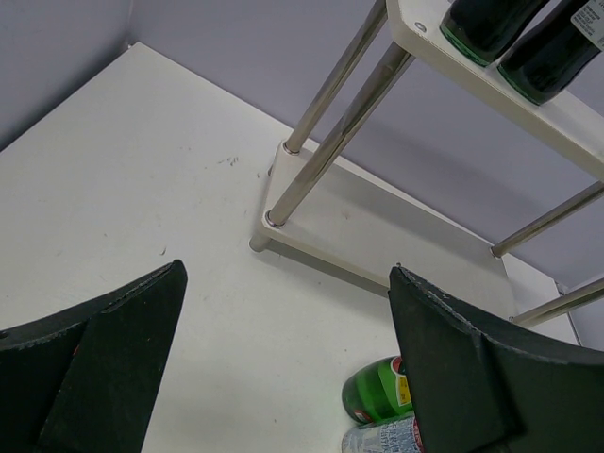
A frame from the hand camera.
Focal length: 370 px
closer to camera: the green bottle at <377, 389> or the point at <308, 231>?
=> The green bottle at <377, 389>.
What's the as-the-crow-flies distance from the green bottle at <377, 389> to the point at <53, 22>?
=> 0.582 m.
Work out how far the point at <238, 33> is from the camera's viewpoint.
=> 0.641 m.
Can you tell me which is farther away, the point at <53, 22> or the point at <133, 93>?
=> The point at <133, 93>.
